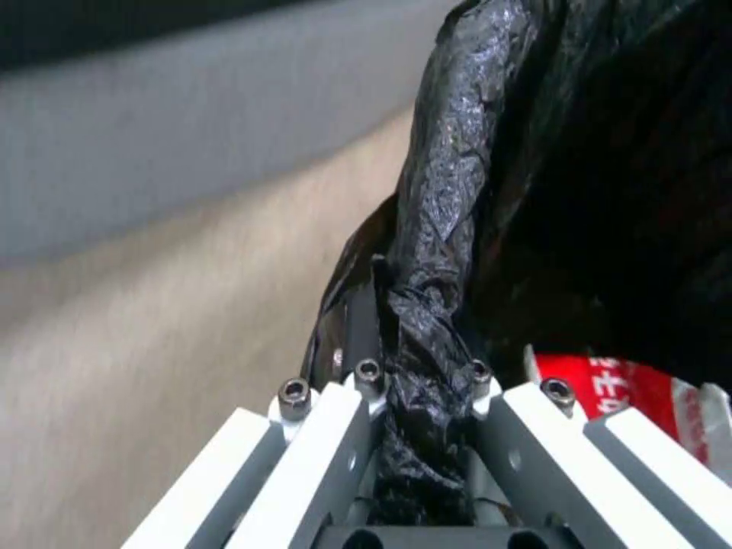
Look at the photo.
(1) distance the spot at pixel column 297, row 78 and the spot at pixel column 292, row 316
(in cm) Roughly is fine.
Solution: approx 24 centimetres
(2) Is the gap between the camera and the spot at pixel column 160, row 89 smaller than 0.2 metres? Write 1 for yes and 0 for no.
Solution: 0
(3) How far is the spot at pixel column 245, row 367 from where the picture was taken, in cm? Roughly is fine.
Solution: Its depth is about 42 centimetres.
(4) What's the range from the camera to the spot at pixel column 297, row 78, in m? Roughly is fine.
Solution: About 0.50 metres from the camera.
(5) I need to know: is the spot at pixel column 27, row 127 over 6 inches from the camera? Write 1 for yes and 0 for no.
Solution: 1
